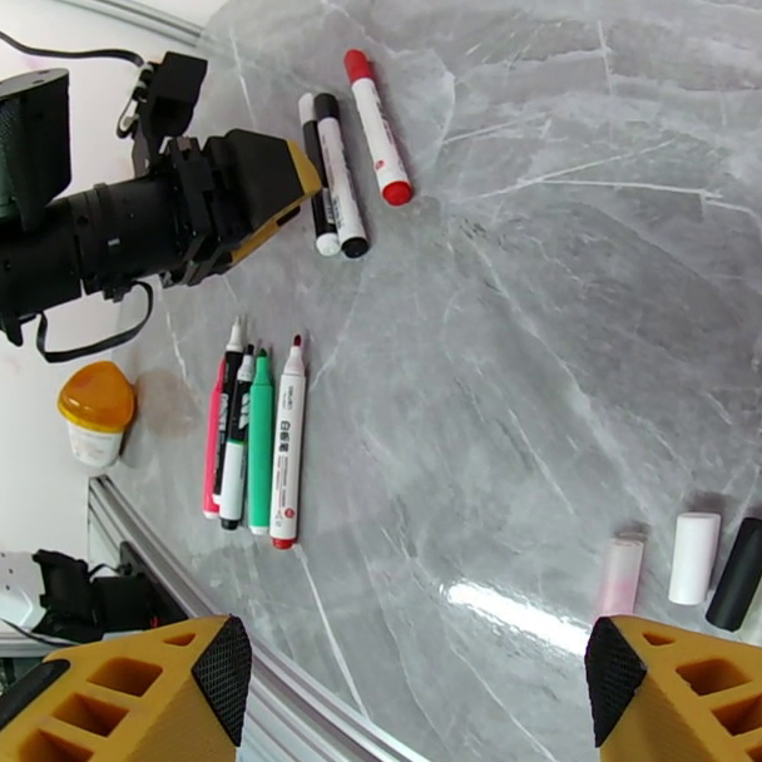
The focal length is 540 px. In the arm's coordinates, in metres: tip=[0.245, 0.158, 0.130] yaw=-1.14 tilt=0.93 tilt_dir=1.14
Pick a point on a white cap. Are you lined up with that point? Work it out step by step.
White cap: pixel (698, 530)
Where the gripper would land if lowered straight down: (629, 558)
Gap right in the picture ≈ 0.027 m
Gap up in the picture ≈ 0.009 m
Picture right, in the arm's axes = (cos(yaw), sin(yaw)) = (cos(-1.14), sin(-1.14)) = (0.418, -0.909)
Picture up, in the arm's axes = (-sin(yaw), cos(yaw)) = (0.909, 0.418)
Move = gap right × picture right + gap up × picture up = 0.027 × (0.418, -0.909) + 0.009 × (0.909, 0.418) = (0.019, -0.021) m
New position = tip + move = (0.245, 0.158) + (0.019, -0.021) = (0.264, 0.137) m
Distance to move = √(0.019² + (-0.021)²) = 0.028 m
Lined up (within 0.02 m)? 0.028 ≥ 0.02, so no
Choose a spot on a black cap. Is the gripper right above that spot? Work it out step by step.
Black cap: pixel (326, 104)
Where the gripper would land if lowered straight down: (629, 558)
Gap right in the picture ≈ -0.174 m
Gap up in the picture ≈ 0.283 m
Picture right, in the arm's axes = (cos(yaw), sin(yaw)) = (cos(-1.14), sin(-1.14)) = (0.418, -0.909)
Picture up, in the arm's axes = (-sin(yaw), cos(yaw)) = (0.909, 0.418)
Move = gap right × picture right + gap up × picture up = -0.174 × (0.418, -0.909) + 0.283 × (0.909, 0.418) = (0.185, 0.276) m
New position = tip + move = (0.245, 0.158) + (0.185, 0.276) = (0.430, 0.434) m
Distance to move = √(0.185² + 0.276²) = 0.332 m
Lined up (within 0.02 m)? 0.332 ≥ 0.02, so no
